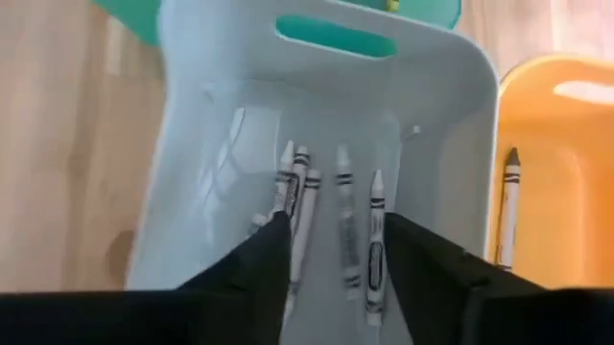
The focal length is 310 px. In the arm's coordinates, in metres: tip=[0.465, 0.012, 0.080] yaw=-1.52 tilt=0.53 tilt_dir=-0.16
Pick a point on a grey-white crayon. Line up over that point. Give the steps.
Grey-white crayon: pixel (348, 236)
Going straight down, the gripper lands at: (314, 223)
Gap right in the picture: about 0.022 m
Gap up in the picture: about -0.007 m
Picture right, in the arm's axes = (cos(yaw), sin(yaw)) = (cos(-1.52), sin(-1.52)) = (0.051, -0.999)
Picture up, in the arm's axes = (-sin(yaw), cos(yaw)) = (0.999, 0.051)
Move = gap right * picture right + gap up * picture up = 0.022 * (0.051, -0.999) + (-0.007) * (0.999, 0.051) = (-0.006, -0.022) m
New position = tip + move = (0.465, 0.012) + (-0.006, -0.022) = (0.459, -0.010) m
Length of the move = sqrt((-0.006)^2 + (-0.022)^2) = 0.023 m
Lined up before moving (within 0.02 m)? 0.023 >= 0.02, so no
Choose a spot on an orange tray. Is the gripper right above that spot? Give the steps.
Orange tray: pixel (557, 126)
Going straight down, the gripper lands at: (314, 223)
Gap right in the picture: about 0.152 m
Gap up in the picture: about 0.061 m
Picture right, in the arm's axes = (cos(yaw), sin(yaw)) = (cos(-1.52), sin(-1.52)) = (0.051, -0.999)
Picture up, in the arm's axes = (-sin(yaw), cos(yaw)) = (0.999, 0.051)
Move = gap right * picture right + gap up * picture up = 0.152 * (0.051, -0.999) + 0.061 * (0.999, 0.051) = (0.069, -0.149) m
New position = tip + move = (0.465, 0.012) + (0.069, -0.149) = (0.534, -0.137) m
Length of the move = sqrt(0.069^2 + (-0.149)^2) = 0.164 m
Lined up (within 0.02 m)? 0.164 >= 0.02, so no
